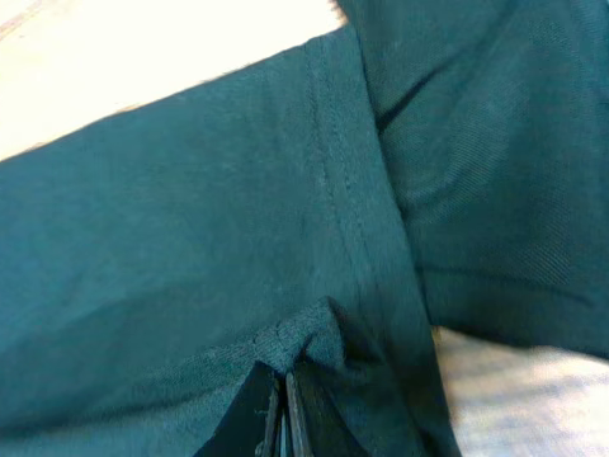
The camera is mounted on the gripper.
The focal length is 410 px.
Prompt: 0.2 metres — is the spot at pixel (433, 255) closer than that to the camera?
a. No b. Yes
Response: b.

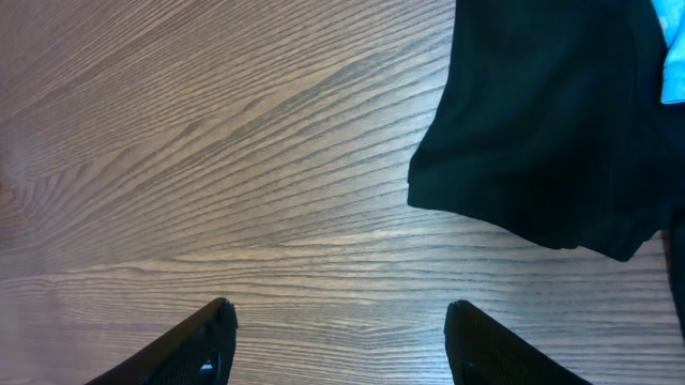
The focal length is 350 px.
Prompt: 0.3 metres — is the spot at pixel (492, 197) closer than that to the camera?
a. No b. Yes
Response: b.

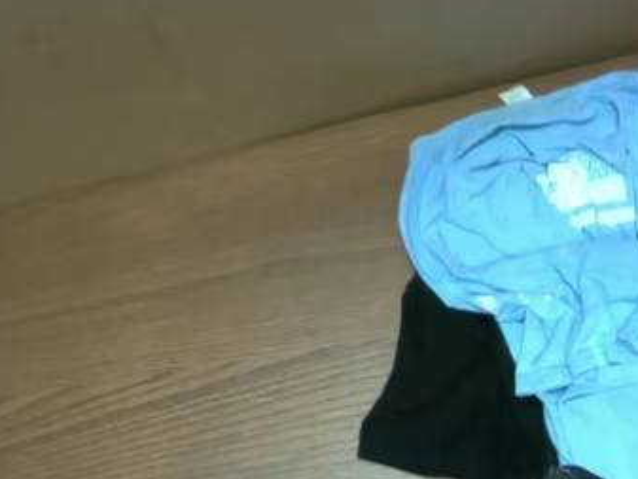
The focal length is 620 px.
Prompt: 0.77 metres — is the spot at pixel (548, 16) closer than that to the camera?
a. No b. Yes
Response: b.

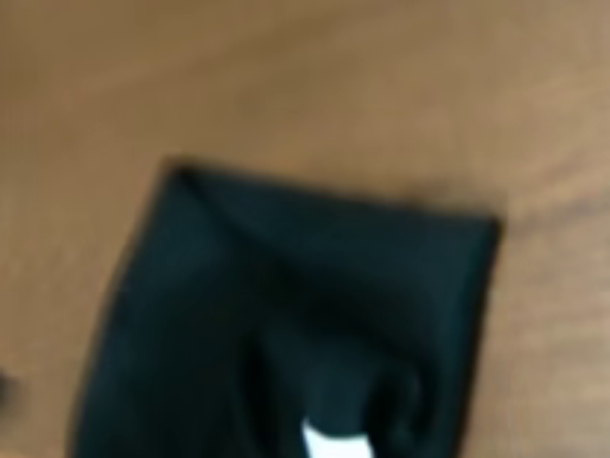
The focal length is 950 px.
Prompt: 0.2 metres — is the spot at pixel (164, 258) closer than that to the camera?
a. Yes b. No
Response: b.

